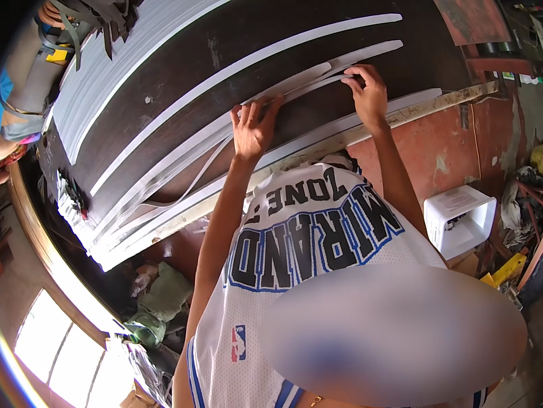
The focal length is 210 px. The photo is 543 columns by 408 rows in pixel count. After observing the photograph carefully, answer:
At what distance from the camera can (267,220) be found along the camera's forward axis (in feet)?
1.060

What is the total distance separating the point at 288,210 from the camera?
0.305 metres

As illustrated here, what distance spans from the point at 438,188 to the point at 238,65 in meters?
1.678

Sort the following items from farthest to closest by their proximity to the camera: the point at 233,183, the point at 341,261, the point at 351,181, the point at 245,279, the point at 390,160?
the point at 233,183
the point at 390,160
the point at 351,181
the point at 245,279
the point at 341,261

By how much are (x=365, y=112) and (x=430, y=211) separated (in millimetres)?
1330

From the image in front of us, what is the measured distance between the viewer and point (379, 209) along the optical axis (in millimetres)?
237

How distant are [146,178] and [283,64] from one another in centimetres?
45.8

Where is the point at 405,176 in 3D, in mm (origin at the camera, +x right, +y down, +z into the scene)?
(250, -53, 334)

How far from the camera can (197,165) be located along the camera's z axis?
1.593 ft

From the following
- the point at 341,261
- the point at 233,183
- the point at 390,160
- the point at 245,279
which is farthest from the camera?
the point at 233,183

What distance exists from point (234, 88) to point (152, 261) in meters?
2.051

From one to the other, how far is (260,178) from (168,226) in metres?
0.337

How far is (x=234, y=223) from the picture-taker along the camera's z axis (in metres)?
0.390

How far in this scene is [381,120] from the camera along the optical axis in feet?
1.104

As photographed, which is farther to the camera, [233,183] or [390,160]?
[233,183]

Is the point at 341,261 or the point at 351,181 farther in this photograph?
the point at 351,181

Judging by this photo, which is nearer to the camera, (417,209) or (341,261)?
(341,261)

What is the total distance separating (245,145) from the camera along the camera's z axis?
0.407 metres

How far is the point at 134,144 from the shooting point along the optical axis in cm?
47.2

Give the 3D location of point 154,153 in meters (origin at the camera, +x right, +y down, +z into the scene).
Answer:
(-0.323, -0.137, 0.495)

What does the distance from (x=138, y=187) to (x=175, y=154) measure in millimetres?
178

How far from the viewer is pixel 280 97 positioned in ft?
1.233

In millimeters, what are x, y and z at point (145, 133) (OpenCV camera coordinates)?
(-337, -184, 457)
